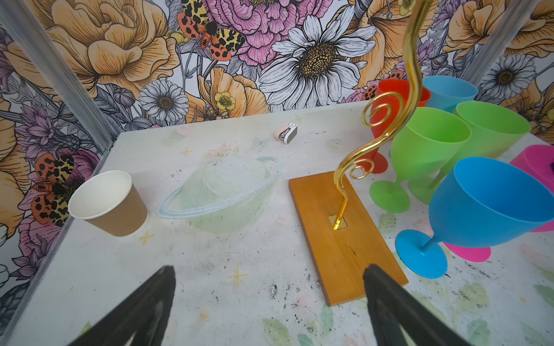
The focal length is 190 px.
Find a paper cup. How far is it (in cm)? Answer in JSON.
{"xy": [106, 198], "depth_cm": 34.7}
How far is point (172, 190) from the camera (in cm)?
42.4
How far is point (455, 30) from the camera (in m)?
0.572
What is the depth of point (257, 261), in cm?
32.1
